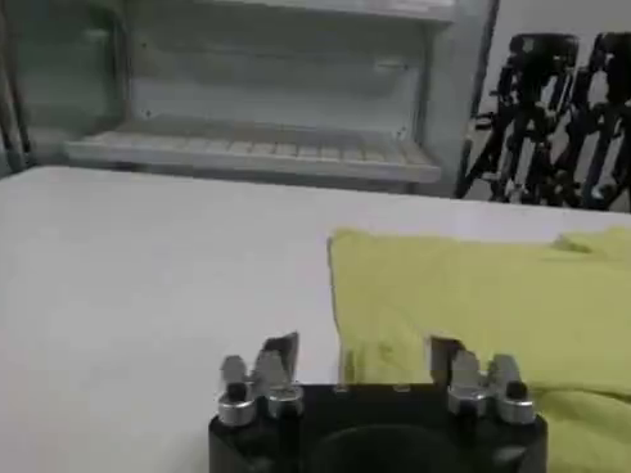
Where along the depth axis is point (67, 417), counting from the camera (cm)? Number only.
23.2
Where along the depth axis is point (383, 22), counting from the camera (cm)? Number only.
122.9
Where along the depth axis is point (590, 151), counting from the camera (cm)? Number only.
116.9
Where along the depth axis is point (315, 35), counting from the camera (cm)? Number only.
124.8
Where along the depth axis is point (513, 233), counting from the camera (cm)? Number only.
52.2
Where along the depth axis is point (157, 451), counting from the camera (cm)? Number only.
21.6
